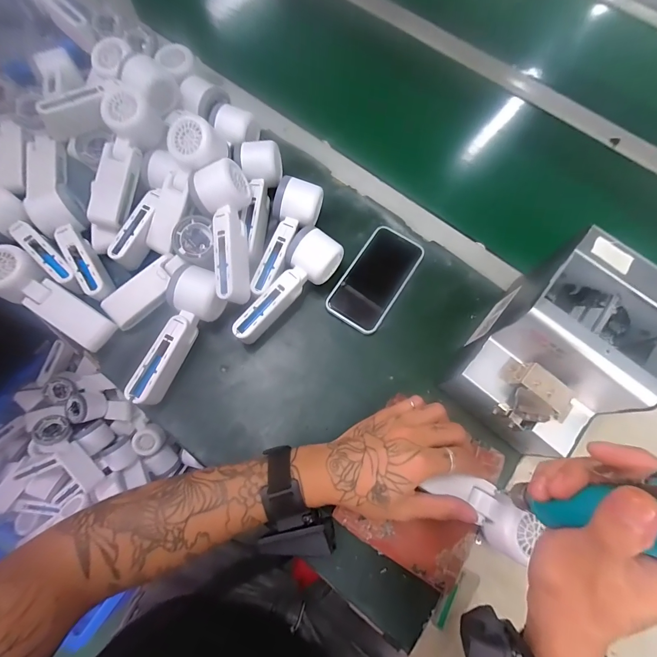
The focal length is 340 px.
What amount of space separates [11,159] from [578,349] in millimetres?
671

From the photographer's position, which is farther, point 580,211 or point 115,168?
point 580,211

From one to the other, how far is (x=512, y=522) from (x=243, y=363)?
1.044ft

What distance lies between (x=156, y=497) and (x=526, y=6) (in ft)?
3.79

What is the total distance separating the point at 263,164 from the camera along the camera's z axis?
443 mm

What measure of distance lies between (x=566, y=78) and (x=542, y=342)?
842 millimetres

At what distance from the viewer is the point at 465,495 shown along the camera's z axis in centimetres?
32.7

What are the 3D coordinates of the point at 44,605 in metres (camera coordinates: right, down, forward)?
(-0.201, 0.196, 0.244)

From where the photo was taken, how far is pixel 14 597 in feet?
0.79

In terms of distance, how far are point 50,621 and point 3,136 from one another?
55.1 cm

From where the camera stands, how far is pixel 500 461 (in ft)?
1.17

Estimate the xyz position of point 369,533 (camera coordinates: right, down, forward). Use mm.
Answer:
(40, 198, 332)

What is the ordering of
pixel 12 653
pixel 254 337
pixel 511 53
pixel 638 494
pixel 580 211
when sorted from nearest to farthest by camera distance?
pixel 638 494 → pixel 12 653 → pixel 254 337 → pixel 580 211 → pixel 511 53

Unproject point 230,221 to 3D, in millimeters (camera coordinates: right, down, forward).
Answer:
(-111, -120, 388)

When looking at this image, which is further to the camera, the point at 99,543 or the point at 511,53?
the point at 511,53

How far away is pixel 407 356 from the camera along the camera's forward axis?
0.43 m

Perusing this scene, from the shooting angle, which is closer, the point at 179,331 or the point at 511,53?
the point at 179,331

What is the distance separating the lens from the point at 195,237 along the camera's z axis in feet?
1.33

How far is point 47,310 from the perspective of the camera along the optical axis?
0.38m

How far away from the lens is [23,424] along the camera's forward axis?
68.3cm

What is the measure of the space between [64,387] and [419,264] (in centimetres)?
68.1

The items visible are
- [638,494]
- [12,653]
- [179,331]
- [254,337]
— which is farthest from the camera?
[254,337]

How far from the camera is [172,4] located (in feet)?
2.63
